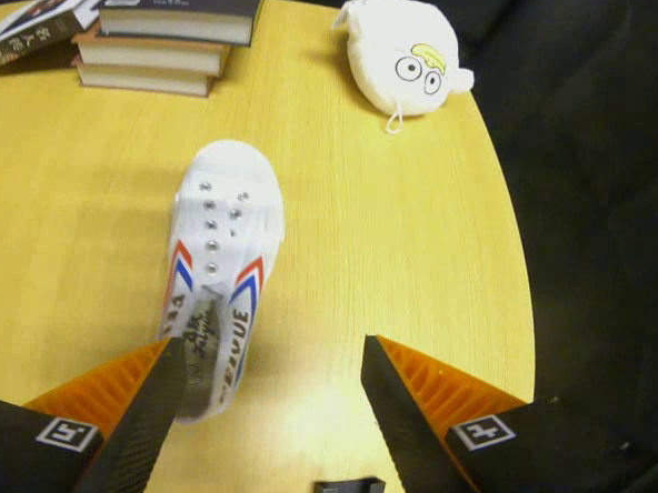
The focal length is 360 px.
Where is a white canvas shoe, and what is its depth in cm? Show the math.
Pixel: (221, 237)
Opposite edges: (168, 277), (264, 288)
Span in pixels = √((264 − 168)² + (288 − 277)²) = 97 px
True span ≈ 6.6 cm
Distance = focal length × true span ÷ span in pixels = 360 × 6.6 ÷ 97 = 24.5 cm
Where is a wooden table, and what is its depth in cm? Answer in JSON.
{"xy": [404, 237], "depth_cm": 32.5}
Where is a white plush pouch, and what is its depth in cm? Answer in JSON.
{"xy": [404, 53], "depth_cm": 34.7}
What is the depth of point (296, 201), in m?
0.331
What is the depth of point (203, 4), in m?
0.291
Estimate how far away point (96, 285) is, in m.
0.271
